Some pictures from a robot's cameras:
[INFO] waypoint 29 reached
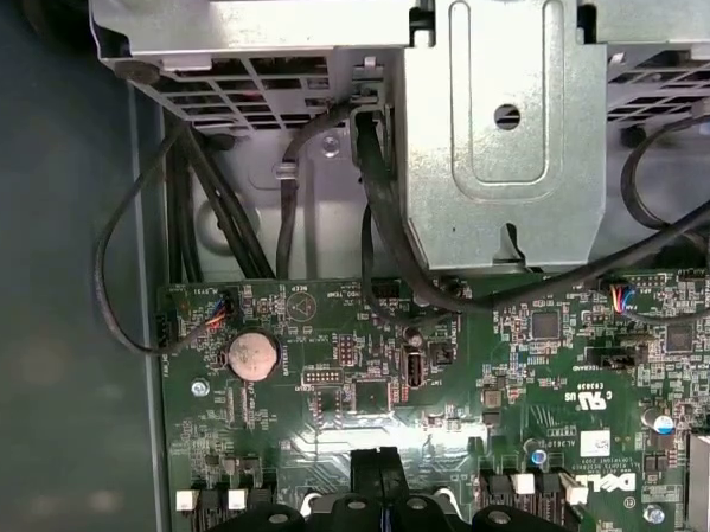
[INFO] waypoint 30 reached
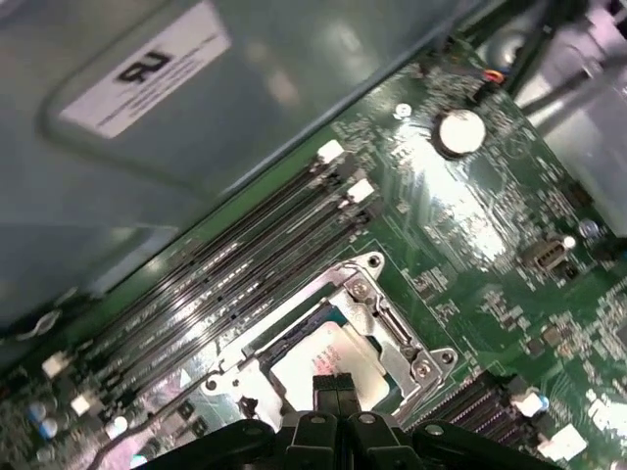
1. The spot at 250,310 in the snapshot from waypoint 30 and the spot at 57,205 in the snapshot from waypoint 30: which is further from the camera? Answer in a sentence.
The spot at 250,310 in the snapshot from waypoint 30, it's more distant.
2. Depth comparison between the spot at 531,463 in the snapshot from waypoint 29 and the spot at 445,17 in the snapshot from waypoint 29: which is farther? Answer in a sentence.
It's the spot at 531,463 in the snapshot from waypoint 29.
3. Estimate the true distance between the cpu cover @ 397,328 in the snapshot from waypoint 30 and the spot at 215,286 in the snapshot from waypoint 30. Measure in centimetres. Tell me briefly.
Roughly 8.4 centimeters in a straight line.
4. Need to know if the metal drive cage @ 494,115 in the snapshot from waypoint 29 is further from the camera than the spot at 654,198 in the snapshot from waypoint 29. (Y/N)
N
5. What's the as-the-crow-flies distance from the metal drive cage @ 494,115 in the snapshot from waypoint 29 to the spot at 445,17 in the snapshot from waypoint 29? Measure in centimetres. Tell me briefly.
2.5 centimeters or so.
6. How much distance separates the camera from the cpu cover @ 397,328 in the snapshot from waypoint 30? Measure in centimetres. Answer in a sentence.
The camera is 17.3 centimeters from the cpu cover @ 397,328 in the snapshot from waypoint 30.
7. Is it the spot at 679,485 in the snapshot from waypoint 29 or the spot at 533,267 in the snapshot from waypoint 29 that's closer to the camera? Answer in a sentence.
The spot at 533,267 in the snapshot from waypoint 29 is closer.
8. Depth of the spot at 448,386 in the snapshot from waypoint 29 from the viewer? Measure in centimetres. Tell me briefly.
Somewhere near 19.9 centimeters.
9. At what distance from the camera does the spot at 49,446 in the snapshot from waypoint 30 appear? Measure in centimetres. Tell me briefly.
Somewhere near 18.0 centimeters.
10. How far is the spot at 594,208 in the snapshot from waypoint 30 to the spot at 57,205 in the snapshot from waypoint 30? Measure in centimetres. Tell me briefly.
Estimated: 20.9 centimeters.
